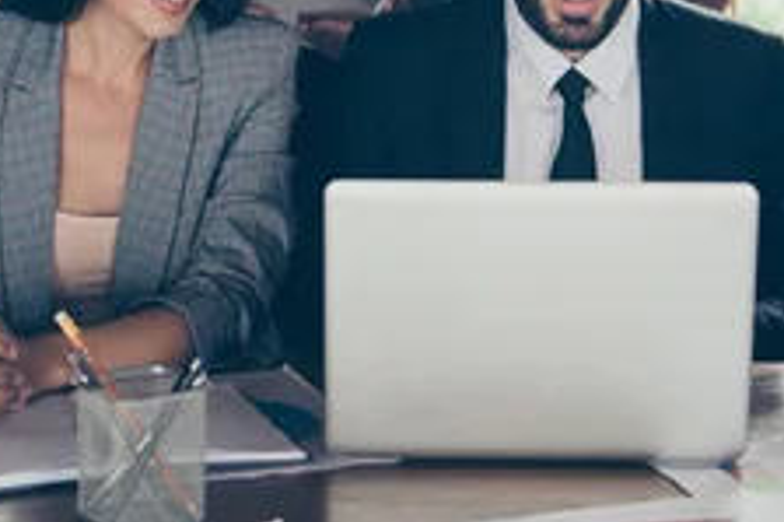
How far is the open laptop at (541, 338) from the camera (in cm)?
169.7
